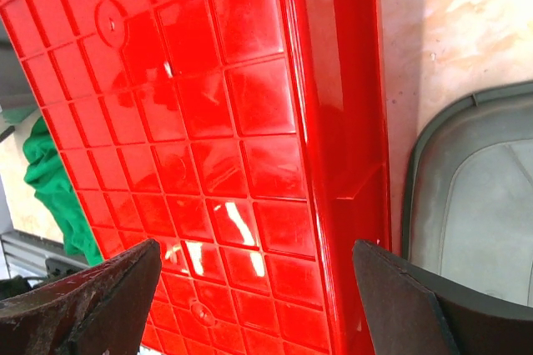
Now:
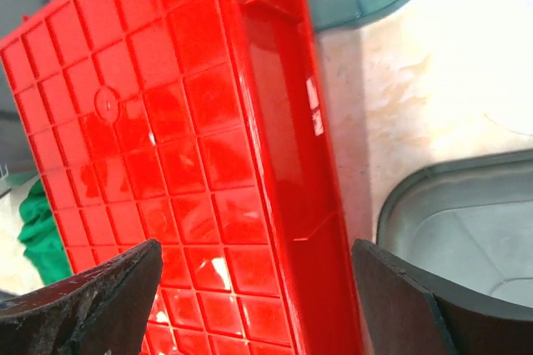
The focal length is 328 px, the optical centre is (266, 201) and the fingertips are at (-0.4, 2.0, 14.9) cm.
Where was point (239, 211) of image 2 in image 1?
[272, 163]
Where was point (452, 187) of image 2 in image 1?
[510, 116]
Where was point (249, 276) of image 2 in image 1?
[281, 234]
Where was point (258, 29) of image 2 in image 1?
out of view
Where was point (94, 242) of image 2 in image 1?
[106, 187]
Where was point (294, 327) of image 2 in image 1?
[327, 292]
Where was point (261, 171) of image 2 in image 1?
[304, 118]
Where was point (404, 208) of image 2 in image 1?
[446, 141]
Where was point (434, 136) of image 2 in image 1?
[488, 54]
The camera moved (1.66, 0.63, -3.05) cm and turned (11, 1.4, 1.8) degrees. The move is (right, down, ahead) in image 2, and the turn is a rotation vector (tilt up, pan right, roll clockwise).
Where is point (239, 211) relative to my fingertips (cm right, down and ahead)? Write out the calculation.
Same point in image 1: (272, 163)
Lens distortion: small
Without the rotation = (272, 163) rotated by (-11, -1.4, -1.8) degrees = (264, 226)
Parallax in x = 264 - 239 = 25 px
Pixels from centre = 264 - 266 = -2 px
Depth = (focal length × move right - pixels from centre × move ahead) / parallax = (328 × 1.66 - (-2) × (-3.05)) / 25 = (544.48 - 6.1) / 25 = 538.38 / 25 = 21.5 cm
Right of the camera = (x - centre x) × depth / focal length = (239 - 266) × 21.5 / 328 = -1.8 cm
Down from the camera = (y - centre y) × depth / focal length = (211 - 201) × 21.5 / 328 = 0.7 cm
Offset = (right, down, depth) - fingertips = (-1.8, 0.7, 21.5) - (-0.4, 2.0, 14.9) = (-1.4, -1.3, 6.6) cm
Between the fingers? no
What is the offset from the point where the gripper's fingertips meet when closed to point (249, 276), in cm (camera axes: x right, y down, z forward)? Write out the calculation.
Same point in image 1: (281, 234)
Lens distortion: small
Without the rotation = (281, 234) rotated by (-11, -1.4, -1.8) degrees = (275, 299)
Parallax in x = 275 - 249 = 26 px
Pixels from centre = 275 - 266 = 9 px
Depth = (focal length × move right - pixels from centre × move ahead) / parallax = (328 × 1.66 - 9 × (-3.05)) / 26 = (544.48 - (-27.45)) / 26 = 571.93 / 26 = 22.0 cm
Right of the camera = (x - centre x) × depth / focal length = (249 - 266) × 22.0 / 328 = -1.1 cm
Down from the camera = (y - centre y) × depth / focal length = (276 - 201) × 22.0 / 328 = 5.0 cm
Offset = (right, down, depth) - fingertips = (-1.1, 5.0, 22.0) - (-0.4, 2.0, 14.9) = (-0.7, 3.0, 7.1) cm
Between the fingers? no
